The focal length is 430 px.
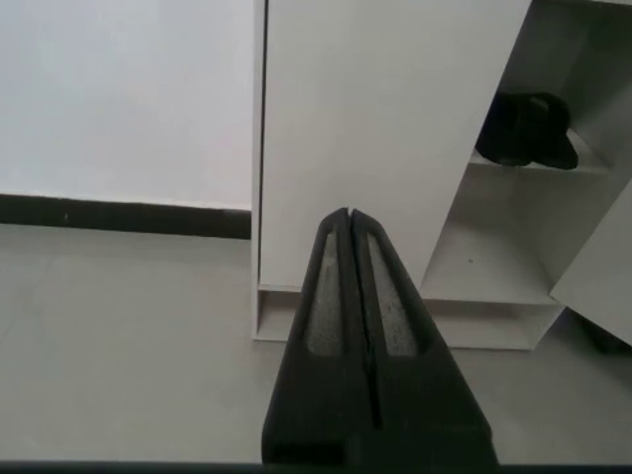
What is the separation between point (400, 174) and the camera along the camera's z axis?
52.3 cm

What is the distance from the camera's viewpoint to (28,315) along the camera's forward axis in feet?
2.455

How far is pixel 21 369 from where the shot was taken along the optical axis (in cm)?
67.8

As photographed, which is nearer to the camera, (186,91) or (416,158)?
(416,158)

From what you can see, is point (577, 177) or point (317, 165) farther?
point (577, 177)

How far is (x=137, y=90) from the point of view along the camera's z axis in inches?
28.59

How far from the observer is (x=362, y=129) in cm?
48.0

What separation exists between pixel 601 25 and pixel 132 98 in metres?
0.760

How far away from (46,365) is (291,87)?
0.595 meters

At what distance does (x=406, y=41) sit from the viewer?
42.1cm

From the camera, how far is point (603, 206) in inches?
24.58

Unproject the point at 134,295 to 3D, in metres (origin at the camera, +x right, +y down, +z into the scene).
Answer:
(-0.335, 0.108, 0.797)

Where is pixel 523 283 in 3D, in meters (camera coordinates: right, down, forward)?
(0.351, 0.079, 0.733)

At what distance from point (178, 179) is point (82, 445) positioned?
1.551 feet

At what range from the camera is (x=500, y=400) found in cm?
73.6

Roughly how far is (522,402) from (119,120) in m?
0.854

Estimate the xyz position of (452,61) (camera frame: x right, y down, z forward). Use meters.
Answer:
(0.137, -0.177, 0.437)

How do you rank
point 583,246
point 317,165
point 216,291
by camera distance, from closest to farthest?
point 317,165
point 583,246
point 216,291

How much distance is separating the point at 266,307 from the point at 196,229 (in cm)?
25.1

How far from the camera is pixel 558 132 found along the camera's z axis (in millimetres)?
653

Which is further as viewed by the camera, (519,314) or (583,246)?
(519,314)

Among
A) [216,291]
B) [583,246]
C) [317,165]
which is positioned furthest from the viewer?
[216,291]

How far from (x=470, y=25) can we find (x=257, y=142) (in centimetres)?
24.2
